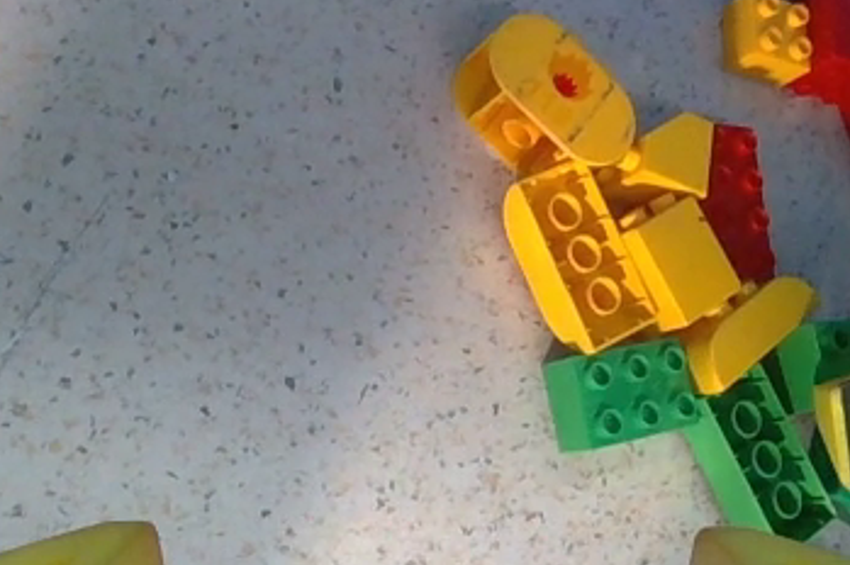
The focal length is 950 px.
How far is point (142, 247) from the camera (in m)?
0.29
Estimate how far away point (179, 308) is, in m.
0.29
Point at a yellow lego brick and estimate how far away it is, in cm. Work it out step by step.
Pixel: (765, 40)
Opposite edges: (721, 23), (812, 50)
Size in pixels = sqrt((812 - 721)**2 + (50 - 23)**2) = 95 px
True size ~ 4.0 cm
Depth = focal length * true size / size in pixels = 950 * 4.0 / 95 = 40.0 cm
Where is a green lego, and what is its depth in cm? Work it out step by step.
Pixel: (624, 393)
Opposite edges: (551, 409), (689, 380)
Size in pixels = sqrt((689 - 551)**2 + (409 - 380)**2) = 141 px
True size ~ 5.2 cm
Depth = focal length * true size / size in pixels = 950 * 5.2 / 141 = 35.0 cm
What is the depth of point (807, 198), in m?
0.41
